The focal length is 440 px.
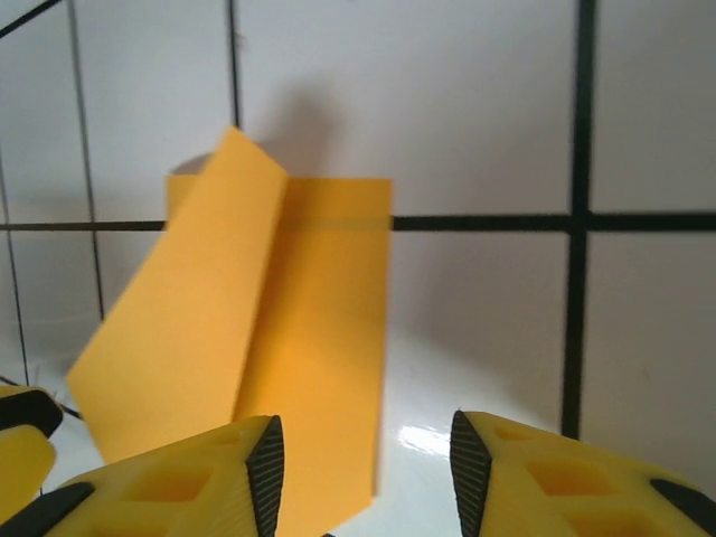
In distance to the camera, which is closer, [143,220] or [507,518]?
[507,518]

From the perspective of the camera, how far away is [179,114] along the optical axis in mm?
156

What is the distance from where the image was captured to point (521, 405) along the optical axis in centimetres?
10.1

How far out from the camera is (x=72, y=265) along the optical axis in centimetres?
21.7

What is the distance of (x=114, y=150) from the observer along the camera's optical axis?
0.18 metres

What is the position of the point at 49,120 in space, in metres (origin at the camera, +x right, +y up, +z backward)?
(-0.149, 0.074, -0.211)

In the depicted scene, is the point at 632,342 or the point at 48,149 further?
the point at 48,149

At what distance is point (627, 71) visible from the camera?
0.08 meters

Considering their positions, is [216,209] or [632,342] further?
[216,209]

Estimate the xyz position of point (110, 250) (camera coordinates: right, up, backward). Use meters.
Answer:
(-0.110, 0.010, -0.194)

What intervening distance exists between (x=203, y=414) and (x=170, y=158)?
0.09m

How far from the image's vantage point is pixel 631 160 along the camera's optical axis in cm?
8.4

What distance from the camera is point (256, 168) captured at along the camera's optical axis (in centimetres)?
11.4

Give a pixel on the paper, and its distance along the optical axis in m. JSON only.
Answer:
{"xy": [280, 313], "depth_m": 0.139}

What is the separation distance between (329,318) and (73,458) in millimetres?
211

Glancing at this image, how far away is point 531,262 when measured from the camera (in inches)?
3.79

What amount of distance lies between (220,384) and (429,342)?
0.06 m

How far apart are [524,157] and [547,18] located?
27mm
